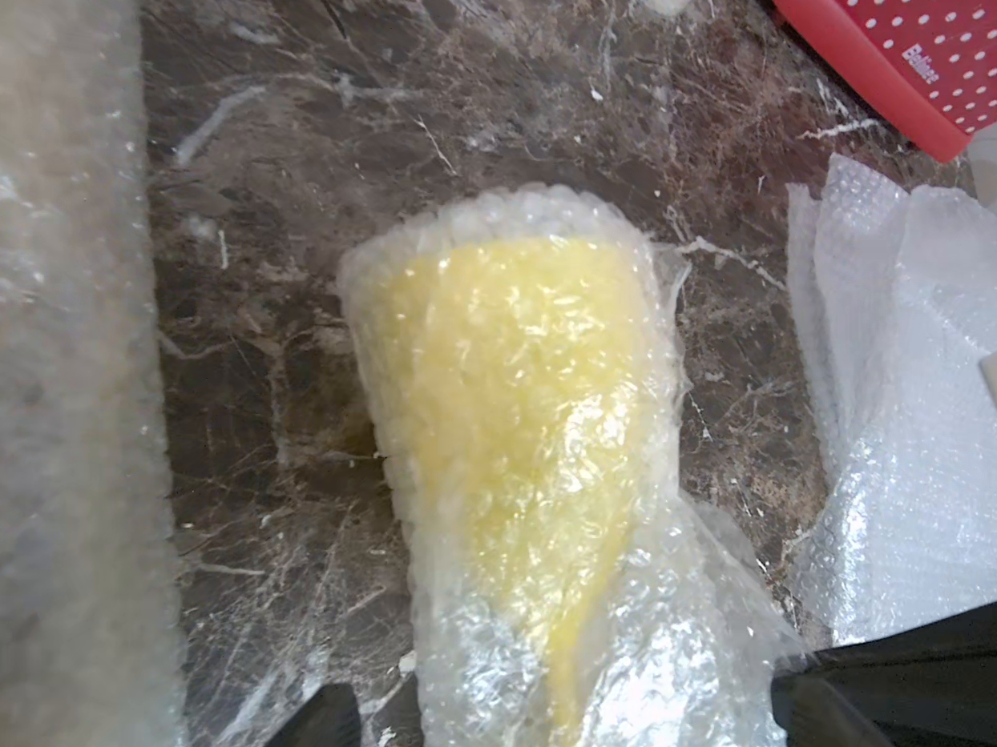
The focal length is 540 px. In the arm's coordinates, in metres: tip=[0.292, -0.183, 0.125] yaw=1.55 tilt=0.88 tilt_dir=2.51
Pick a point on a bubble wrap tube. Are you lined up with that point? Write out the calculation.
Bubble wrap tube: at (603, 638)
Where the gripper would land if it went straight down: (465, 664)
Offset right in the picture ≈ 0.030 m
Offset up in the picture ≈ 0.005 m
Picture right, in the arm's axes = (cos(yaw), sin(yaw)) = (cos(1.55), sin(1.55)) = (0.021, 1.000)
Picture up, in the arm's axes = (-sin(yaw), cos(yaw)) = (-1.000, 0.021)
Move = offset right × picture right + offset up × picture up = 0.030 × (0.021, 1.000) + 0.005 × (-1.000, 0.021) = (-0.004, 0.030) m
New position = tip + move = (0.292, -0.183) + (-0.004, 0.030) = (0.288, -0.153) m
Distance to move = √((-0.004)² + 0.030²) = 0.030 m
Lined up (within 0.02 m)? 0.030 ≥ 0.02, so no
